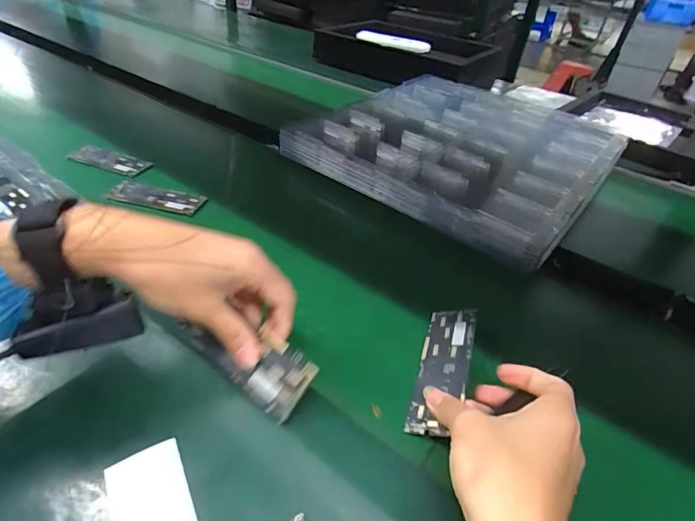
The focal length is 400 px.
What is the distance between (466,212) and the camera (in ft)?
1.587

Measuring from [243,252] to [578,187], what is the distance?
1.466 feet

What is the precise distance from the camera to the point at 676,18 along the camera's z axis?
1962mm

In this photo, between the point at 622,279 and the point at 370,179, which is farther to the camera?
the point at 370,179

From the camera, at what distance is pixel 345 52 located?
1.009 m

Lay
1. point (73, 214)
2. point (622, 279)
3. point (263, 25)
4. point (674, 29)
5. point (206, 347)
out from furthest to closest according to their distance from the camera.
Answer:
point (674, 29), point (263, 25), point (622, 279), point (206, 347), point (73, 214)

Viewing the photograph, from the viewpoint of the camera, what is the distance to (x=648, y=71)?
2203 mm

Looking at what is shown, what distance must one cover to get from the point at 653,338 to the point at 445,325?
241 millimetres

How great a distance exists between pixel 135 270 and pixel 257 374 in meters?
0.116

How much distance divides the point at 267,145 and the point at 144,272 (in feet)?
1.479

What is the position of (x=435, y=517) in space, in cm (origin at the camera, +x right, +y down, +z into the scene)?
(5.8, 16.8, 26.4)

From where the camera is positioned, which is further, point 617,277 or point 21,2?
point 21,2

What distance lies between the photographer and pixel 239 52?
1094mm

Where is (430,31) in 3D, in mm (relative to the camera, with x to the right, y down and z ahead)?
(221, -614, 1079)

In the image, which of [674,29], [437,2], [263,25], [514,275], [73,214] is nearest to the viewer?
[73,214]

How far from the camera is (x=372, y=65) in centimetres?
97.1

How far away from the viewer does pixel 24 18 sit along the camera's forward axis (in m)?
1.460

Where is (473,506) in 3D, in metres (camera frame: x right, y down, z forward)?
(0.067, 0.131, 0.216)

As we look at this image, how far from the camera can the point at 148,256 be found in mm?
272

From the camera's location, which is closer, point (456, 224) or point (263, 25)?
point (456, 224)

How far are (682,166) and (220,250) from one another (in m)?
0.713

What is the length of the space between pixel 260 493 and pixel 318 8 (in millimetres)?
1509

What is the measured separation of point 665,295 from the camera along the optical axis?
1.394 ft
